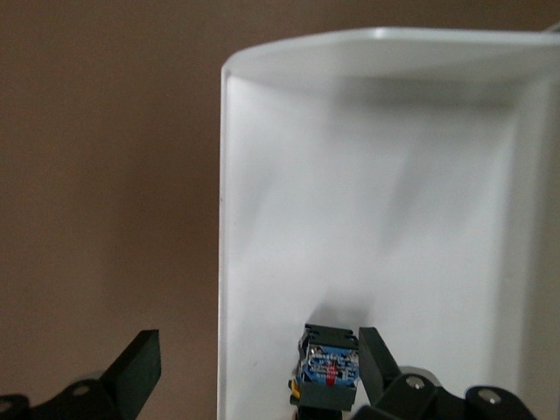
**Question:** how far left-right is the yellow button at x=295, y=389 relative to the hand
Reply in plain English.
**Answer:** The side-to-side move that centers the gripper on the yellow button at x=295, y=389 is 22 mm to the right.

**Question:** Vertically, in the gripper's view, how far is the yellow button at x=295, y=389 from the jaws' center line? Reply in plain English.
**Answer:** The up/down move of the end effector in its own frame that lines it up with the yellow button at x=295, y=389 is 91 mm down.

